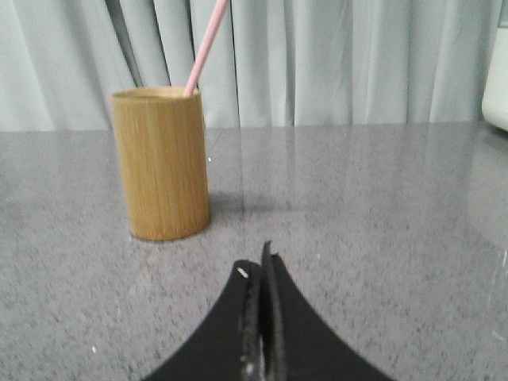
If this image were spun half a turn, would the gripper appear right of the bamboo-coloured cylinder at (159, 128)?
No
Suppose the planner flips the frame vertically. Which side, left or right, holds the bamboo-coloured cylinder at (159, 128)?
Left
